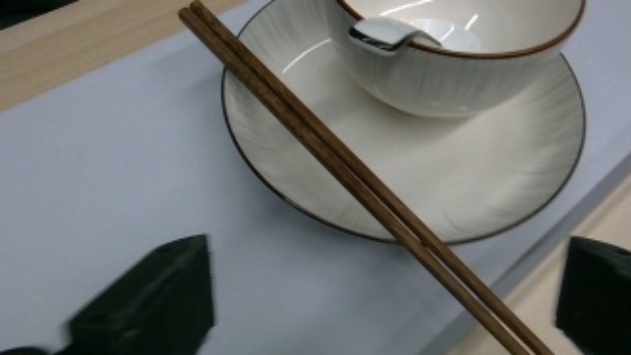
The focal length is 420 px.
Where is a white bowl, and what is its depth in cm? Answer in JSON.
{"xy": [502, 37], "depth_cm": 21.5}
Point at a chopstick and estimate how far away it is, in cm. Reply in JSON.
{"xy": [456, 277], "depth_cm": 16.4}
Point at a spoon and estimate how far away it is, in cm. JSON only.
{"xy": [380, 33], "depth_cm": 15.7}
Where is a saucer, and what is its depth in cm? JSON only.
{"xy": [479, 168], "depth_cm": 21.3}
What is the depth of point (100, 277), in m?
0.187
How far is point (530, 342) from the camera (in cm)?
15.6
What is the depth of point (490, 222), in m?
0.184
